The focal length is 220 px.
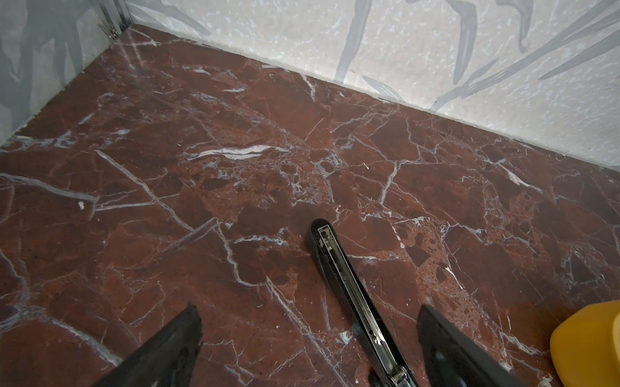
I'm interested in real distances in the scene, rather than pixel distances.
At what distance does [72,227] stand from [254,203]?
16.5 centimetres

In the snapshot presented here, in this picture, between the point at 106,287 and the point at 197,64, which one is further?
the point at 197,64

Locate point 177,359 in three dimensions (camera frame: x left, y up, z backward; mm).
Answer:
(48, -56, -80)

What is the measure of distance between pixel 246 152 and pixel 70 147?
0.18m

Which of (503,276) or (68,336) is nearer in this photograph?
(68,336)

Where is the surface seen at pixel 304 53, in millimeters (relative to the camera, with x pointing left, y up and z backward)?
(10, 237, -397)

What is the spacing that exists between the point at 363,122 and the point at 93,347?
0.39 m

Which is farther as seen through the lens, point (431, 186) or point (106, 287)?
point (431, 186)

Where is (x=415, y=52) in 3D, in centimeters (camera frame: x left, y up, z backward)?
(-17.9, 22.6, -37.6)

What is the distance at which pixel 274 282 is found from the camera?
220mm

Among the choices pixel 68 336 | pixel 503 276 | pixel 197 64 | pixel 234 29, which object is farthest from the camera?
pixel 234 29

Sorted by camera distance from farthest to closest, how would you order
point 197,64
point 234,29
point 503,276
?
point 234,29 > point 197,64 > point 503,276

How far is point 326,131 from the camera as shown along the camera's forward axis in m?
0.33

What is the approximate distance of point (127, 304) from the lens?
7.27 inches

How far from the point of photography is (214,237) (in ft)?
0.74

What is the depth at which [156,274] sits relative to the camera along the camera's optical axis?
199 millimetres

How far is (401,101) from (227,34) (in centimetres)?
34.6

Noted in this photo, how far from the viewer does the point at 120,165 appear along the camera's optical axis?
0.780 ft

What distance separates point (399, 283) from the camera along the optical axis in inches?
9.80

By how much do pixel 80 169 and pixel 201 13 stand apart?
0.977 ft

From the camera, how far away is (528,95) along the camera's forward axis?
1.352 feet

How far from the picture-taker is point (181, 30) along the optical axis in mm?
385
